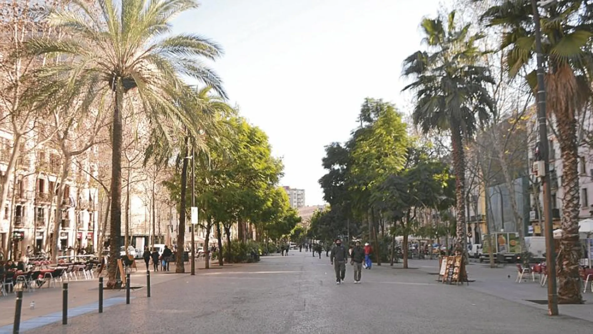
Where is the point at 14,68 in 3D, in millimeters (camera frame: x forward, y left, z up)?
(26656, 12695, 4412)

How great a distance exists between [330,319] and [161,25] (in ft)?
48.6

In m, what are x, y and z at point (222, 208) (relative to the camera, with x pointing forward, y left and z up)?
(40.28, 5.00, -2.85)

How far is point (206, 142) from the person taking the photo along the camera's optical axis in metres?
38.2

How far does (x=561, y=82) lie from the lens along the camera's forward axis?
632 inches

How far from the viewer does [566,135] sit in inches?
657

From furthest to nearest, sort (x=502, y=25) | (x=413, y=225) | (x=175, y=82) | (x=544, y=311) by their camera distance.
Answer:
(x=413, y=225) > (x=175, y=82) > (x=502, y=25) > (x=544, y=311)

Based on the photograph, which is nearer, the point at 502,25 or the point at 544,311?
the point at 544,311

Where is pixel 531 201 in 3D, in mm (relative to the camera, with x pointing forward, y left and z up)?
(66062, -26169, -3900)

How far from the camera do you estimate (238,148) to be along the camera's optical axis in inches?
1649

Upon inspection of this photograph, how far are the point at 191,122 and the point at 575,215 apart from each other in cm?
1446

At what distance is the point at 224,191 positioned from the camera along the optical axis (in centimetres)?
4009

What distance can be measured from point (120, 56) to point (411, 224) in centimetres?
2195

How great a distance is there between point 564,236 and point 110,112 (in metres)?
25.5

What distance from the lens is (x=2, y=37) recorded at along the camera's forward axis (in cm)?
2541

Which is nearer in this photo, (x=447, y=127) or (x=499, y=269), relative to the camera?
(x=447, y=127)

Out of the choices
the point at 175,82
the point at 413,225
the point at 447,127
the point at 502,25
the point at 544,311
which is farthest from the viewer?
the point at 413,225

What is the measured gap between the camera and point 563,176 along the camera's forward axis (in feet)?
55.5

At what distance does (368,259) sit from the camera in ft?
128

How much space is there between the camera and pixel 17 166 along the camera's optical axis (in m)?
37.0

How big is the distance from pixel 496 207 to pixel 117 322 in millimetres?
69380

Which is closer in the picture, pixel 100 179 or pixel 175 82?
pixel 175 82

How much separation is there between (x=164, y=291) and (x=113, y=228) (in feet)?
12.1
